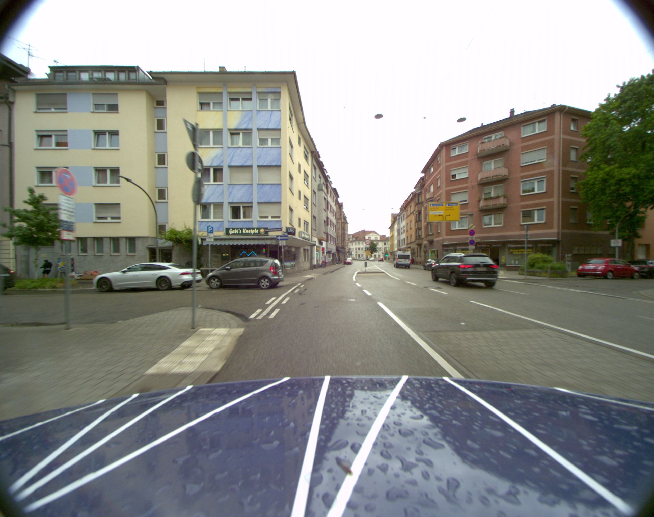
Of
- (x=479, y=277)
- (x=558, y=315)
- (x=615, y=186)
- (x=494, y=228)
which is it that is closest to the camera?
(x=558, y=315)

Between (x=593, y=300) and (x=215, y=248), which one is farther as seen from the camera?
(x=215, y=248)

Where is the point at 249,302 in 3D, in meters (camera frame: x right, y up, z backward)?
(-2.98, -1.55, -8.68)

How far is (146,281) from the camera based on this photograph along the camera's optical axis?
1120cm

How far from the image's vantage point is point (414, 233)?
49059 millimetres

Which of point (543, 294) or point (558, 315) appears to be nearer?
point (558, 315)

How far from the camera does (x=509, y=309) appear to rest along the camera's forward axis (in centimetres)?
776

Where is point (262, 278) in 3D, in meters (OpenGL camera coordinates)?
(-3.22, -0.85, -11.24)

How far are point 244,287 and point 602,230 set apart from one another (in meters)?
31.4

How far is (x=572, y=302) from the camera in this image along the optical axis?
30.4 feet

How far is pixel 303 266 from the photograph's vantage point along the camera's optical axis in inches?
981

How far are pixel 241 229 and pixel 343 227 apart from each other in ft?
161

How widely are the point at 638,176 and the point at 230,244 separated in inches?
1256

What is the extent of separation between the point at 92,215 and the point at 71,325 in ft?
53.5

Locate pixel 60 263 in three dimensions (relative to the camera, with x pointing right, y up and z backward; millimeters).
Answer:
(-5673, -57, -4867)

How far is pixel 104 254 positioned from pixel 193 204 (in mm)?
19012

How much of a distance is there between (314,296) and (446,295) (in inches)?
249

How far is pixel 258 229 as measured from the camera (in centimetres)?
1573

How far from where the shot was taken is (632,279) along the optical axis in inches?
627

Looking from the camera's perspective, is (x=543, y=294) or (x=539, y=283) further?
(x=539, y=283)

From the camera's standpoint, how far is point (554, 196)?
2360 cm

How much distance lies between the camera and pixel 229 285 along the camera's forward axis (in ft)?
37.3

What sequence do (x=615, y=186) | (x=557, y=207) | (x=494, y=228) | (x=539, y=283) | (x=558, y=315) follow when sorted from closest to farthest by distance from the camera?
(x=558, y=315) < (x=539, y=283) < (x=615, y=186) < (x=557, y=207) < (x=494, y=228)
